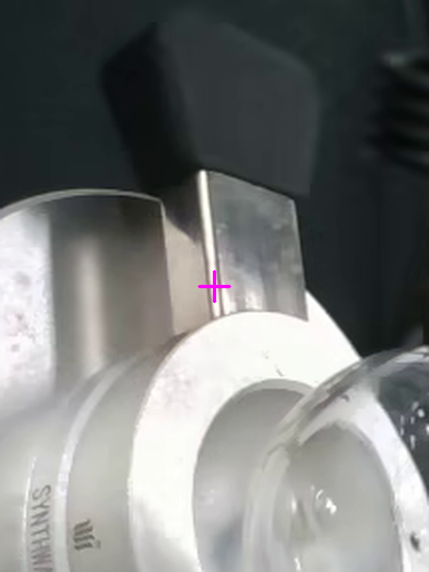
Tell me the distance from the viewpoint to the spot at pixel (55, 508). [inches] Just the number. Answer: 8
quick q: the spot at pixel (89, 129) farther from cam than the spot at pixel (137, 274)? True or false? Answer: true
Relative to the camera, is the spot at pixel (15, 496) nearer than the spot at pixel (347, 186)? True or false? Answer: true
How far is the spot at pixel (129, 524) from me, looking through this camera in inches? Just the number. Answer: 7
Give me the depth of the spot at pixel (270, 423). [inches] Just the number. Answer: 8
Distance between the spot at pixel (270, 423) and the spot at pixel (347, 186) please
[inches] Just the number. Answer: 10
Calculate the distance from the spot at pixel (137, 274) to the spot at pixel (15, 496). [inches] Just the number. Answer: 2
